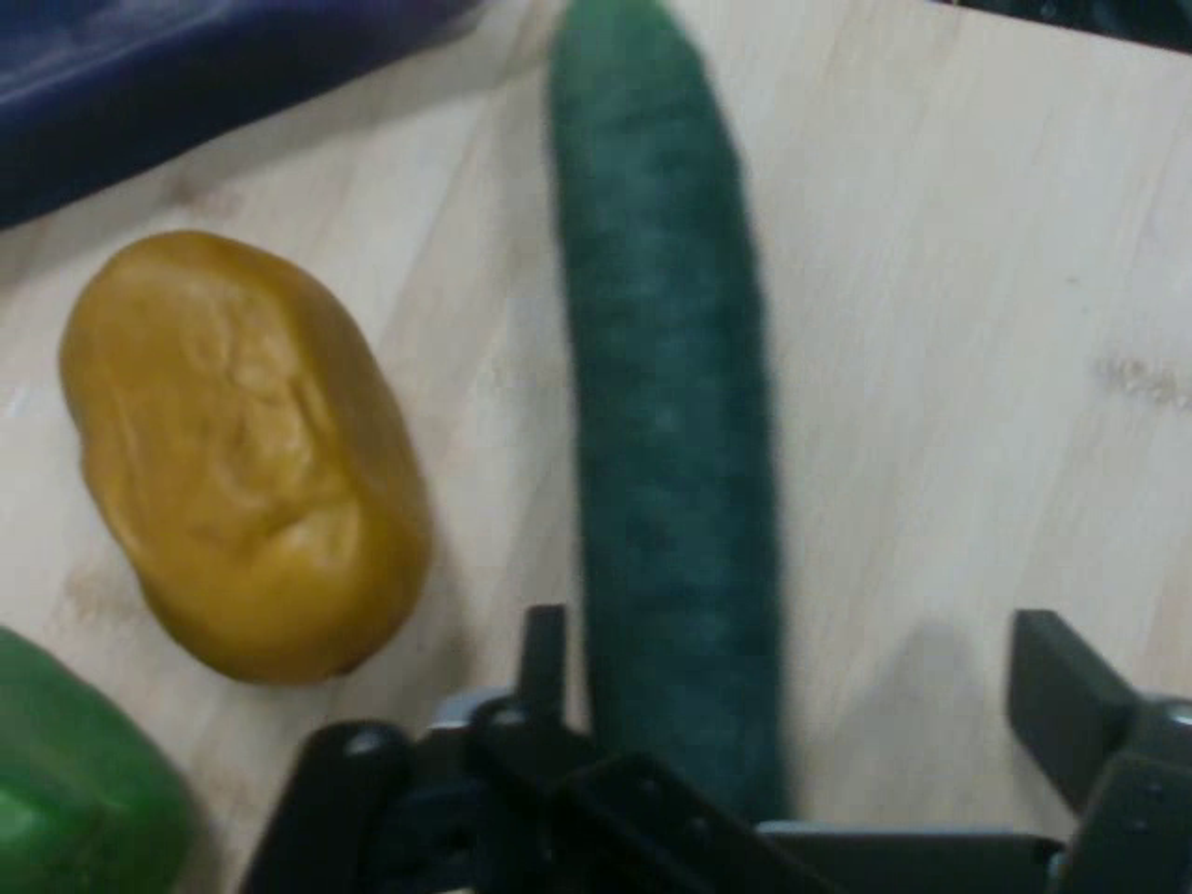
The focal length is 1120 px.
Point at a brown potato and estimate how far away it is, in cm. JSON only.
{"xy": [243, 459], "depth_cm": 19.0}
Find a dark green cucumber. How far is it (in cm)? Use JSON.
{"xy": [662, 371], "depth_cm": 20.0}
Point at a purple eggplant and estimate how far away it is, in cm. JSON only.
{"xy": [168, 66], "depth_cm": 24.3}
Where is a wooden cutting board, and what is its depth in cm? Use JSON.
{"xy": [967, 338], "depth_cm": 22.6}
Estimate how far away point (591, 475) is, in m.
0.205
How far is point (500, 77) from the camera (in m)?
0.263
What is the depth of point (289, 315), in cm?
20.0
